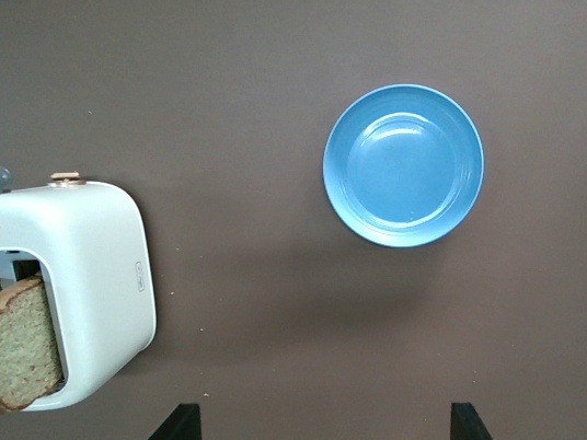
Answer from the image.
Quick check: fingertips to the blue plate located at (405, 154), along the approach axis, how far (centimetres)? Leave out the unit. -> 38.6
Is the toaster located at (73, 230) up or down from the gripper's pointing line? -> up
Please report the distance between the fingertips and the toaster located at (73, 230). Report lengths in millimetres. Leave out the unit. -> 373
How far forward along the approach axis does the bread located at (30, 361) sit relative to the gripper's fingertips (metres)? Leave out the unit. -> 0.227
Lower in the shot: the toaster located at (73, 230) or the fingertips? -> the fingertips
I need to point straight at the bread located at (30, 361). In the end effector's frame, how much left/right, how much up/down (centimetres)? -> 29.6 to the left, 6.2 down
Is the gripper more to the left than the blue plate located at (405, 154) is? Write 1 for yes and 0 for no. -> 1
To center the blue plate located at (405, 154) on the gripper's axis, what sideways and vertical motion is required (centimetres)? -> 7.5 to the right, 15.2 up
